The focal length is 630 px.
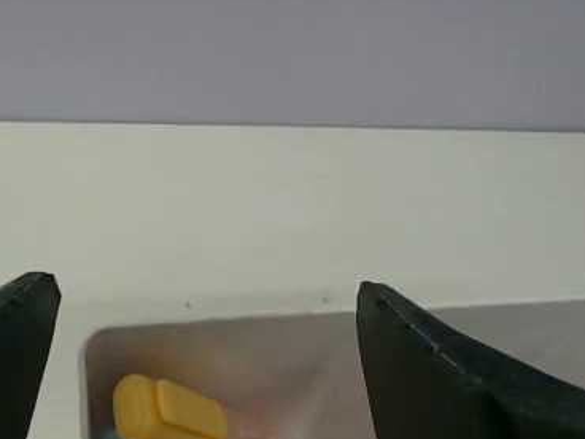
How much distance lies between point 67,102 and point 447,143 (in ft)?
0.921

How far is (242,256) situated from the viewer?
0.378m

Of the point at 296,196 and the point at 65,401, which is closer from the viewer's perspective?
the point at 65,401

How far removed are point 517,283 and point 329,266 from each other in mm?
124

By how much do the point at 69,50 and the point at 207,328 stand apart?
0.250 meters

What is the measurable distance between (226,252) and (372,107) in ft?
0.553

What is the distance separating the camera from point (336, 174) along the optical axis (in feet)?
1.449

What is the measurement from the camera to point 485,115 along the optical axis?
502mm

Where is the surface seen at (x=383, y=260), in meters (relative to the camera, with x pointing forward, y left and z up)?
(0.402, -0.057, -0.026)

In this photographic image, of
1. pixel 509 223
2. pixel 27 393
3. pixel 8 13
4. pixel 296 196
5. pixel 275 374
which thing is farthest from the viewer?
pixel 509 223

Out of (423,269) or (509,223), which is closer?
(423,269)

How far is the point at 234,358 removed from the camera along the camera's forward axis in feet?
0.699

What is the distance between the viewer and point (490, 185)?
0.470 m

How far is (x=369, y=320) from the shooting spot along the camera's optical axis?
0.141m

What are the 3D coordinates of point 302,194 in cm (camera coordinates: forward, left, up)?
(42.2, -0.6, 1.6)

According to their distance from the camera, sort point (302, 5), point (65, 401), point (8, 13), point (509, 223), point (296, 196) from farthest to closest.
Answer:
point (509, 223), point (296, 196), point (302, 5), point (8, 13), point (65, 401)

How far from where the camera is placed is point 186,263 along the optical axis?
366 millimetres

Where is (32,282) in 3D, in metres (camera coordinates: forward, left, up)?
(0.135, 0.058, -0.014)

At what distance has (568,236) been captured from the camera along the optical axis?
454 mm

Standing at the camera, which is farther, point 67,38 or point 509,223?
point 509,223

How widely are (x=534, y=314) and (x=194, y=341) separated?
12.4 cm

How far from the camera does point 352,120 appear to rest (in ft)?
1.560

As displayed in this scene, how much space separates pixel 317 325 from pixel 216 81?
25.4cm
